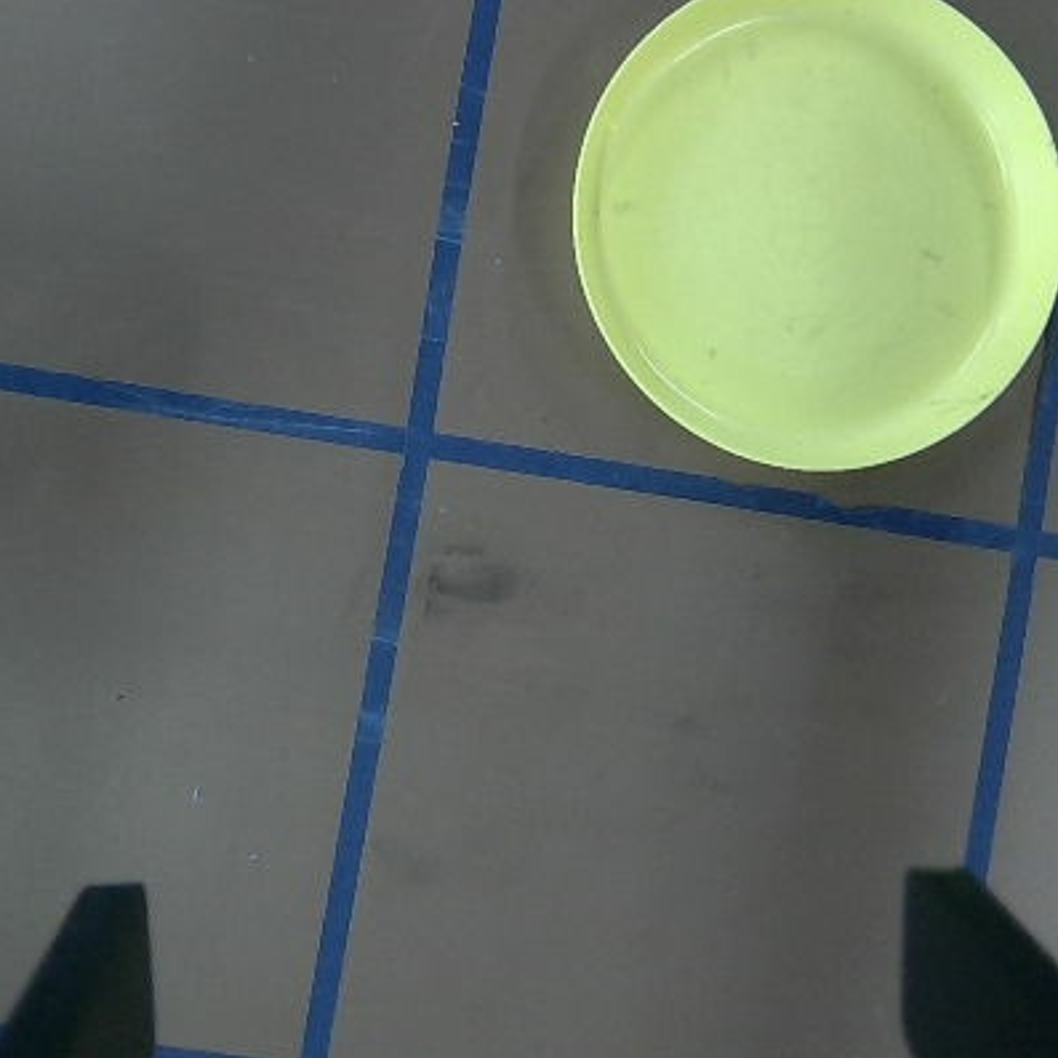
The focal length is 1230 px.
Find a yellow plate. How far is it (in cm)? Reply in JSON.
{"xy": [819, 193], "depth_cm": 46.5}
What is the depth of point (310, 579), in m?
0.456
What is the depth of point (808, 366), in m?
0.464
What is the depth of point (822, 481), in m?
0.467
